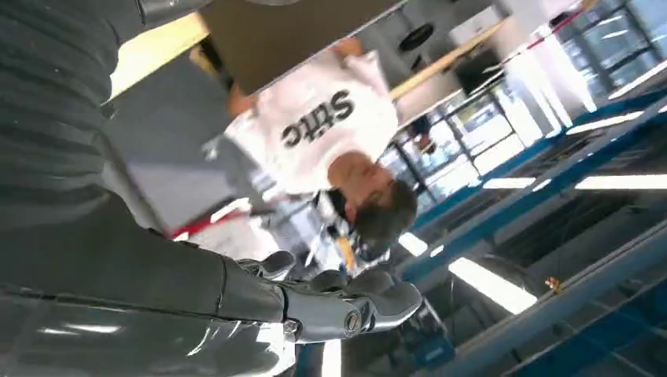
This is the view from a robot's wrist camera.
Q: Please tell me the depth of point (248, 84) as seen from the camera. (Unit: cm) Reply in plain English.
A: Looking through the camera, point (248, 84) is about 40.6 cm away.
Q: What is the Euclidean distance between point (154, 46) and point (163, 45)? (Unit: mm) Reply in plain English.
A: Measured point to point, point (154, 46) and point (163, 45) are 19 mm apart.
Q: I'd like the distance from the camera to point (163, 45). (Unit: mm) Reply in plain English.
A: Relative to the camera, point (163, 45) sits at a depth of 627 mm.
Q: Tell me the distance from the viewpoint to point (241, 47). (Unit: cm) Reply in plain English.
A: Point (241, 47) sits 41.2 cm from the camera.
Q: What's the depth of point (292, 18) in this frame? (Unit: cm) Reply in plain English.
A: Point (292, 18) sits 40.7 cm from the camera.
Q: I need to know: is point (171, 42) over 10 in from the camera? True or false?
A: True.
